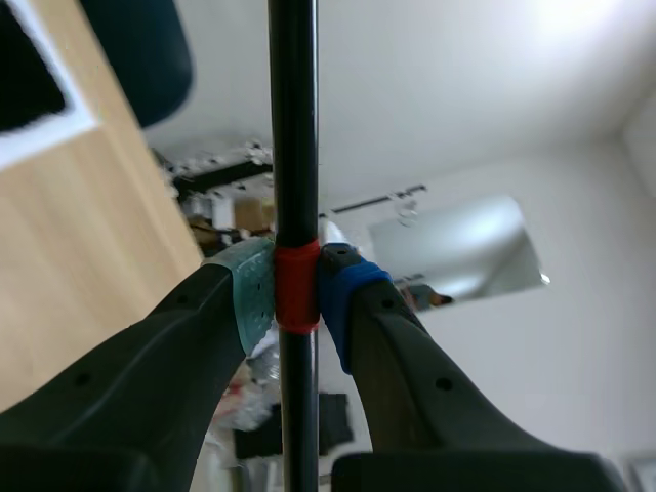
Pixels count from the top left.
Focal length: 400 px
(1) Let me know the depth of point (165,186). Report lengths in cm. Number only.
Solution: 57.4
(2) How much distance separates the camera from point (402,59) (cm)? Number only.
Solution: 165.6
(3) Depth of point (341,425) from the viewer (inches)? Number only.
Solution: 85.6
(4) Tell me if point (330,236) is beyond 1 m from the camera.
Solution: yes
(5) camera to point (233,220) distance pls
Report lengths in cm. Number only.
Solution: 222.7
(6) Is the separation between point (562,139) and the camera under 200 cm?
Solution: no
